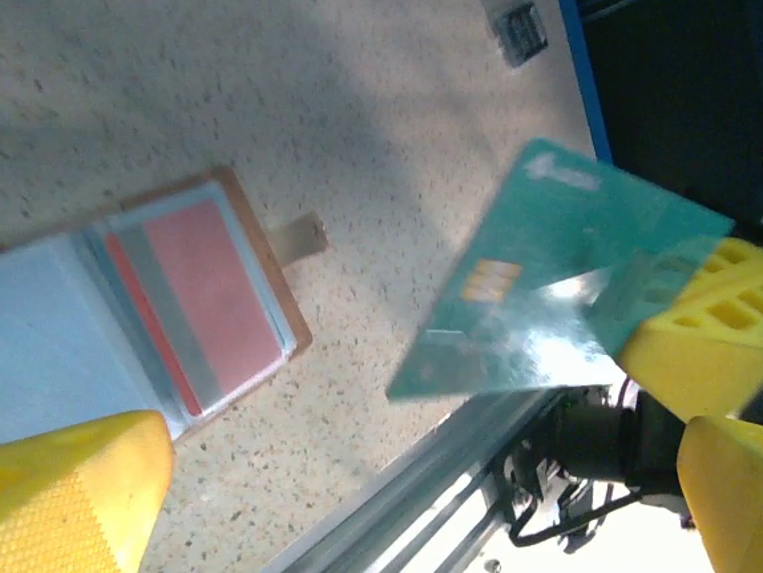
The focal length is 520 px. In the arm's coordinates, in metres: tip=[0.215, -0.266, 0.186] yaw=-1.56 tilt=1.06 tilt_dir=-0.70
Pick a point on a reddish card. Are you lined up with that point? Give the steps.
Reddish card: pixel (210, 287)
Spot straight below the gripper: (103, 408)
Offset right in the image ~ 0.037 m
Offset up in the image ~ 0.053 m
Image right, in the arm's axes = (cos(yaw), sin(yaw)) = (cos(-1.56), sin(-1.56)) = (0.011, -1.000)
Image up, in the arm's axes = (-sin(yaw), cos(yaw)) = (1.000, 0.011)
Move = offset right * image right + offset up * image up = 0.037 * (0.011, -1.000) + 0.053 * (1.000, 0.011) = (0.053, -0.036) m
Goal = tip + move = (0.215, -0.266) + (0.053, -0.036) = (0.268, -0.302) m
Length of the move = sqrt(0.053**2 + (-0.036)**2) = 0.064 m
Lined up (within 0.02 m)? 0.064 >= 0.02, so no
